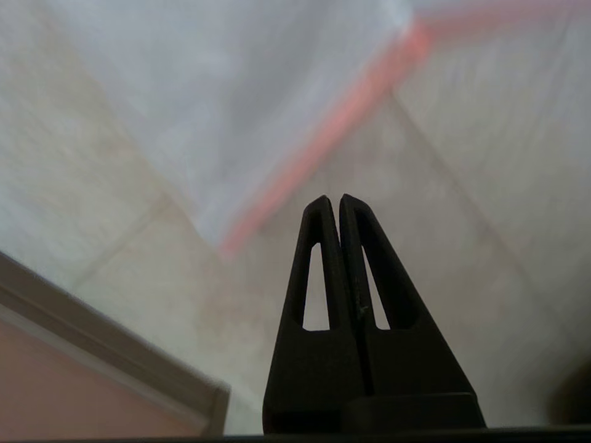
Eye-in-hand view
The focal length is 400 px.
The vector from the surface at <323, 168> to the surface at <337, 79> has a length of 7.4 cm.
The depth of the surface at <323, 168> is 29.2 cm.
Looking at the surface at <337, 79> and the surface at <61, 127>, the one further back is the surface at <61, 127>.
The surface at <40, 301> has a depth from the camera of 32.9 cm.
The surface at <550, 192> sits 30.8 cm from the camera.
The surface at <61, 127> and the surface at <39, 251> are 11.4 cm apart.
